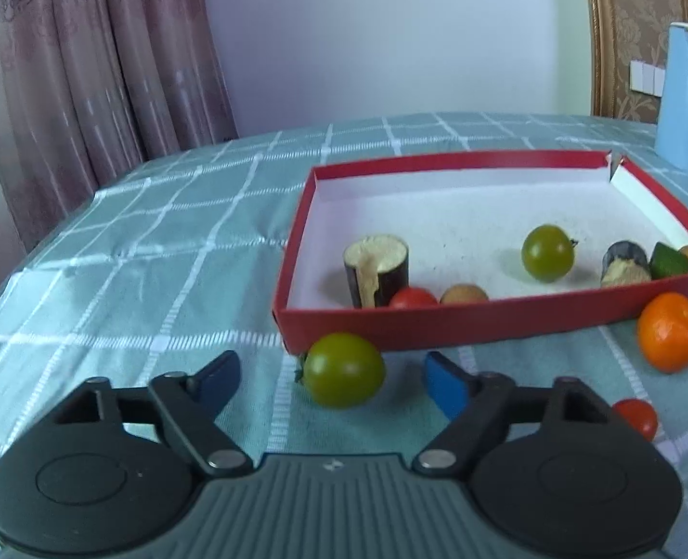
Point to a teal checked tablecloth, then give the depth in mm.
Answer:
(150, 234), 327 mm

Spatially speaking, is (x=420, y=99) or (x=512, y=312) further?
(x=420, y=99)

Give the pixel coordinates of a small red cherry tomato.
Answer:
[639, 417]

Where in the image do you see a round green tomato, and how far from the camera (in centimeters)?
(345, 369), 14.3 centimeters

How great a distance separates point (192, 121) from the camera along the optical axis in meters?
1.055

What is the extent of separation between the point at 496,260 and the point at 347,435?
0.150m

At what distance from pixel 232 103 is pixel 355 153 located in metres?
0.980

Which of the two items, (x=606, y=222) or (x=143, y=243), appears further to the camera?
(x=143, y=243)

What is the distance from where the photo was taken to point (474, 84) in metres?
0.921

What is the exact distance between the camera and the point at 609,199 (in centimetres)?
26.9

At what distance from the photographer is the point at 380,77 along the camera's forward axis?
99.1 cm

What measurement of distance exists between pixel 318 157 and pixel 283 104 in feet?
2.755

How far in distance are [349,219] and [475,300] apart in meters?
0.151

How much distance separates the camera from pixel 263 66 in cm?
104.8

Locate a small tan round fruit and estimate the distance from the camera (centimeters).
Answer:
[463,294], 16.9 centimeters

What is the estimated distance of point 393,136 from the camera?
1.550 feet

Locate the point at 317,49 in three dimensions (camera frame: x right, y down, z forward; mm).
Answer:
(-82, -734, 976)

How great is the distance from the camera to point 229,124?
119.4cm

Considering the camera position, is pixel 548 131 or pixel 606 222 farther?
pixel 548 131

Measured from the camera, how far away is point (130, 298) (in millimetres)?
245

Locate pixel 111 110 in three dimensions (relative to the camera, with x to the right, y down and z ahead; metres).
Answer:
(-0.576, -0.417, 0.681)
